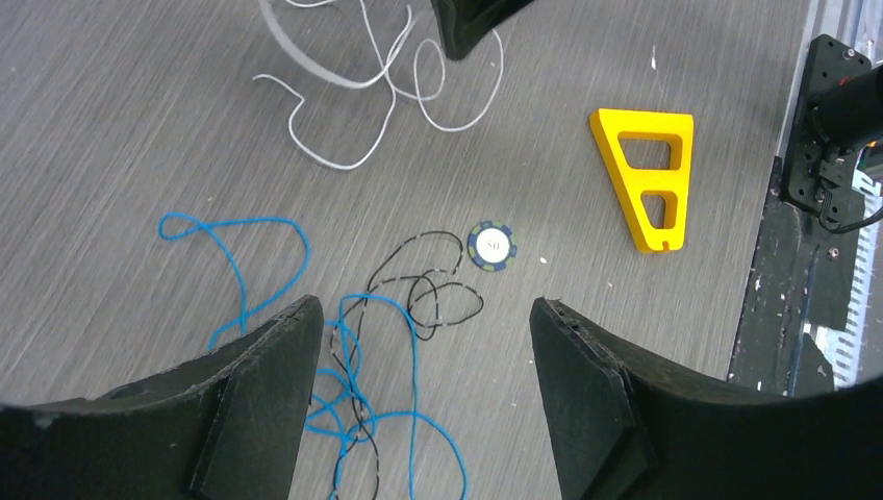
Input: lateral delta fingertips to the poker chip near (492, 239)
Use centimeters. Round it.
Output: Right 4 centimeters.
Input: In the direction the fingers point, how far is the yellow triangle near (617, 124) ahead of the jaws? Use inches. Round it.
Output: Approximately 10 inches.
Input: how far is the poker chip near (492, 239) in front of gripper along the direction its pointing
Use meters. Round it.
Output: Approximately 0.15 meters.
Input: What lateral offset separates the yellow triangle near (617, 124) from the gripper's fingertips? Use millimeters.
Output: Right 156 millimeters.
